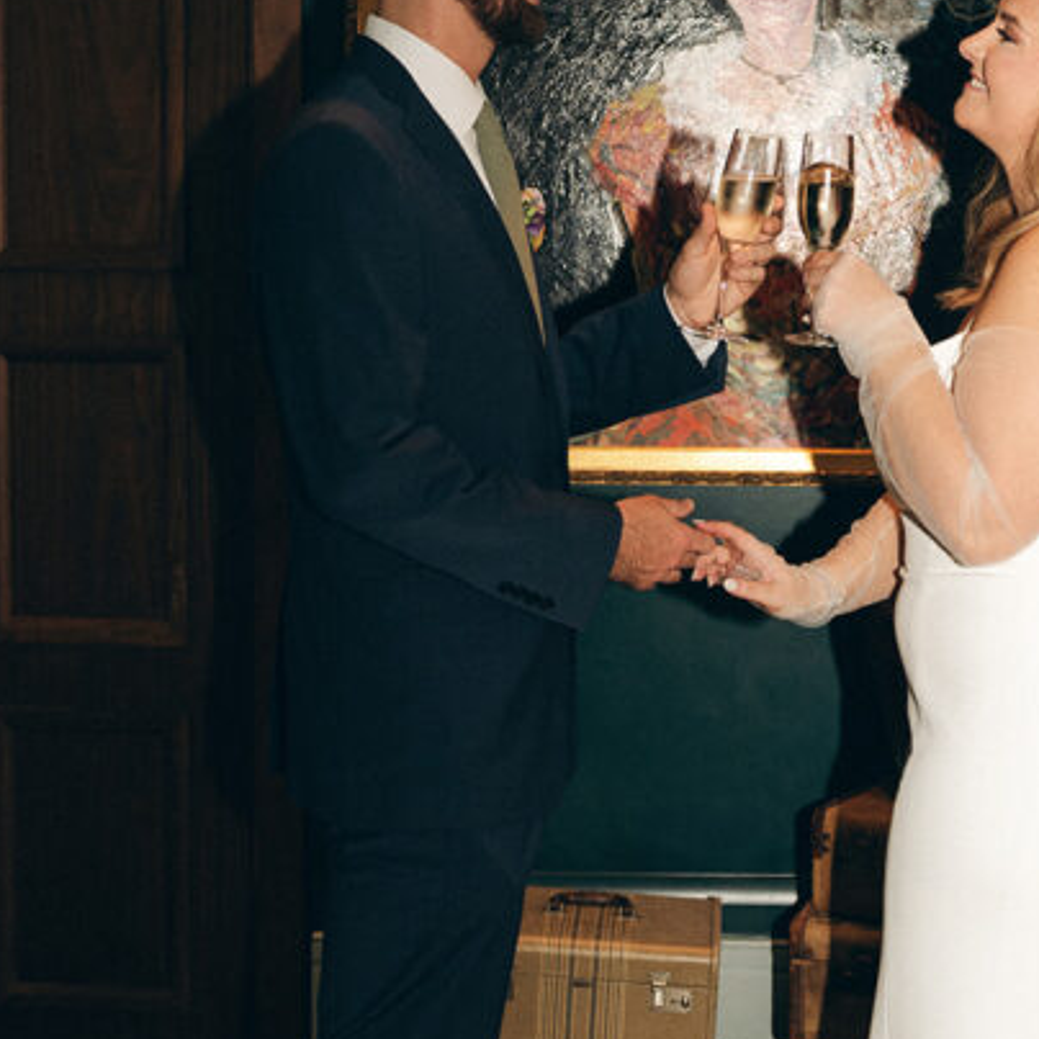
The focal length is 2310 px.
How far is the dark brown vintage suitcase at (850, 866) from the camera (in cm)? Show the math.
Endpoints: (861, 792), (849, 923)
Real span ≈ 18.7 cm
Span in the image = √((861 − 849)² + (923 − 792)²) = 132 px
Depth = focal length × real span ÷ span in the image = 2310 × 18.7 ÷ 132 = 327.2 cm
